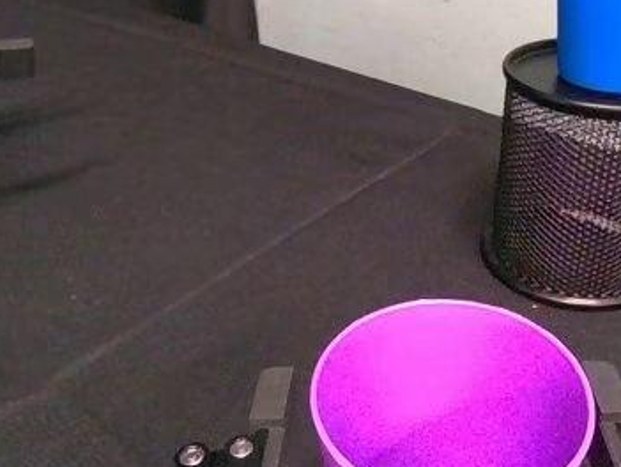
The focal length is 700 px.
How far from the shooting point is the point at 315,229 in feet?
1.212

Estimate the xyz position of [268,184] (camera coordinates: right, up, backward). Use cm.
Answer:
(-2.4, 2.9, -41.1)

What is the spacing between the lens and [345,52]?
0.953 meters

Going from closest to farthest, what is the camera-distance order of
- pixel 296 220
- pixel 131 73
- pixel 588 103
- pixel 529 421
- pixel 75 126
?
1. pixel 529 421
2. pixel 588 103
3. pixel 296 220
4. pixel 75 126
5. pixel 131 73

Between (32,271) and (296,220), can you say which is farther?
(296,220)

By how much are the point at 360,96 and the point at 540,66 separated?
0.237m

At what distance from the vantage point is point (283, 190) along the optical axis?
15.99 inches

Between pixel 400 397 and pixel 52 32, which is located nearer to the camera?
pixel 400 397

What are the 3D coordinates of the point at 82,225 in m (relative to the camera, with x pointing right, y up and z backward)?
(-0.119, 0.005, -0.381)

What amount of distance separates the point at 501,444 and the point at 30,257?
26.6 cm

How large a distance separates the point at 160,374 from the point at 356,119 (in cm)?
25.8

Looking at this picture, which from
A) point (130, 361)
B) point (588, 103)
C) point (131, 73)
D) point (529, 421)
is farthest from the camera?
point (131, 73)

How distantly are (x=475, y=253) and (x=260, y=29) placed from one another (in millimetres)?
807

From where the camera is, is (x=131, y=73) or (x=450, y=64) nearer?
(x=131, y=73)

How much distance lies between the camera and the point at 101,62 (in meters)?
0.601

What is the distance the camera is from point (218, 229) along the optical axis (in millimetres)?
374

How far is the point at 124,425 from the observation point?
0.265 metres

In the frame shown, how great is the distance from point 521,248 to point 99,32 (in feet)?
1.674

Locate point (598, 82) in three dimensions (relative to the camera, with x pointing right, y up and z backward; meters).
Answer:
(0.117, 0.061, -0.268)

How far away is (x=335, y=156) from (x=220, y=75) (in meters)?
0.178

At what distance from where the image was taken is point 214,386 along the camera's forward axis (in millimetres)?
279

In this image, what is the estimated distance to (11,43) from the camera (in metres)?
0.341

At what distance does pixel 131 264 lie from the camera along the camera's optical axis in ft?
1.146
